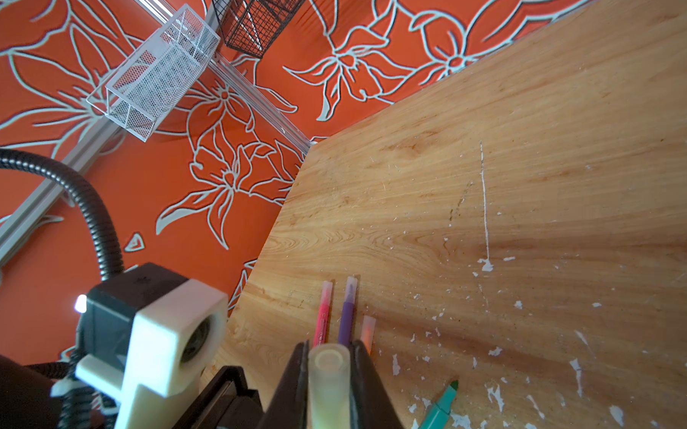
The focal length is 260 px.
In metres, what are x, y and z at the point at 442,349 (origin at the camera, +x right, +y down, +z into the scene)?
(0.099, 0.126, 0.265)

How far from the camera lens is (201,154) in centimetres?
65.6

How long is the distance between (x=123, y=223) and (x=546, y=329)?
2.374 feet

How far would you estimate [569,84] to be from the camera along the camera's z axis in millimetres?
319

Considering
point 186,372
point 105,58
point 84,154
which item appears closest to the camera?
point 186,372

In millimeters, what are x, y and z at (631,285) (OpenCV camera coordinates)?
(212, 49, 201)

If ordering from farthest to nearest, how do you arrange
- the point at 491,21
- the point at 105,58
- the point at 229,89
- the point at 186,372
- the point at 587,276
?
the point at 229,89 > the point at 105,58 > the point at 491,21 > the point at 587,276 > the point at 186,372

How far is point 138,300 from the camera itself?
0.099 m

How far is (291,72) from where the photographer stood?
2.171 feet

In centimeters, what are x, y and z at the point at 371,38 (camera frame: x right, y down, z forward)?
(5.6, -34.0, 52.7)

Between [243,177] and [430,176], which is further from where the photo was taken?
[243,177]

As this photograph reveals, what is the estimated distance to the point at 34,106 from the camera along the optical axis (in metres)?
0.454

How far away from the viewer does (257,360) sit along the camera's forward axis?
1.500 feet

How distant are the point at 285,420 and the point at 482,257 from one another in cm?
27.6

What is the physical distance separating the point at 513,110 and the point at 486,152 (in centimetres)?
6.8

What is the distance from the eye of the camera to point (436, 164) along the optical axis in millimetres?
404

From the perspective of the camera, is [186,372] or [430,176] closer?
[186,372]

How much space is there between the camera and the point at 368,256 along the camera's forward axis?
40.3cm

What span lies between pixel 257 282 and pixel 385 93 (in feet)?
1.737

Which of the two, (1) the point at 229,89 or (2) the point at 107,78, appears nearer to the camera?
(2) the point at 107,78

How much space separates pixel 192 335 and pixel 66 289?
59.9 centimetres

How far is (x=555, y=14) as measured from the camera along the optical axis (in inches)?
16.02

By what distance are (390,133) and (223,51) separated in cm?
51.2
